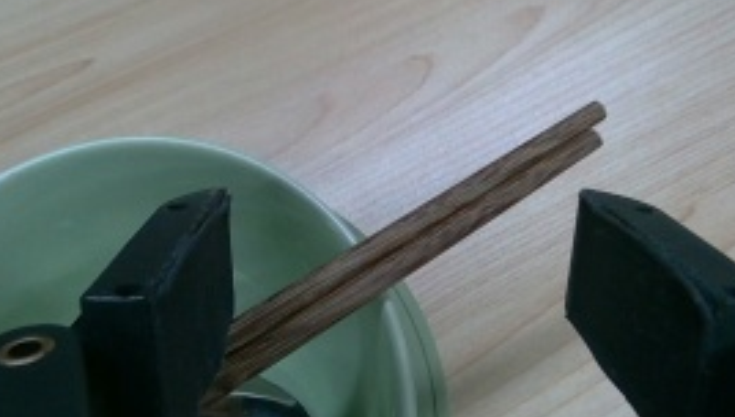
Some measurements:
### Where in the image do you see a pale green bowl, and how far from the camera (in centimetres)?
<39, 240>, 14.1 cm

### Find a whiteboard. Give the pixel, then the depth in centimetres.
not in this picture

